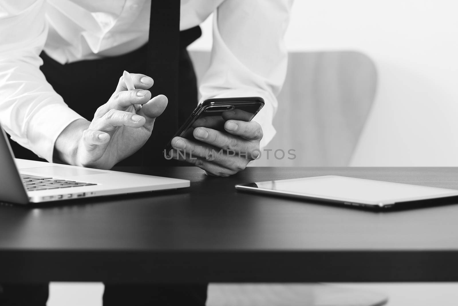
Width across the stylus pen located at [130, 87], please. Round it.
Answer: roughly 0.01 m
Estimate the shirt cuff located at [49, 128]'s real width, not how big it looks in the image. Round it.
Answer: It's about 0.06 m across.
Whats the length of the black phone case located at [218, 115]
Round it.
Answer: About 0.16 m.
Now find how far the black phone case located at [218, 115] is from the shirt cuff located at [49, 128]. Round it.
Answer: 0.35 m
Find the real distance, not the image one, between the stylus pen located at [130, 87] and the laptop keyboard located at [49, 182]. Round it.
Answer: My estimate is 0.18 m.
